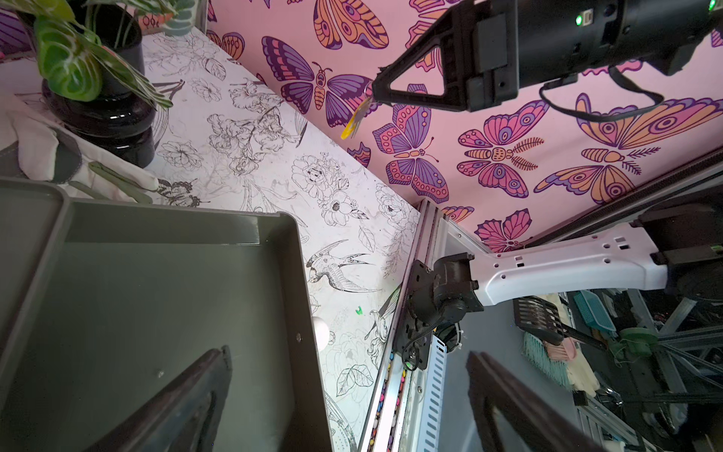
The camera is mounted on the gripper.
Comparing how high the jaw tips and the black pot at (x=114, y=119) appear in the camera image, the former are lower.
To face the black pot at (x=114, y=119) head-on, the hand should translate 11 in to the left and 2 in up.
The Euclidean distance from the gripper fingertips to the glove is 18 in.
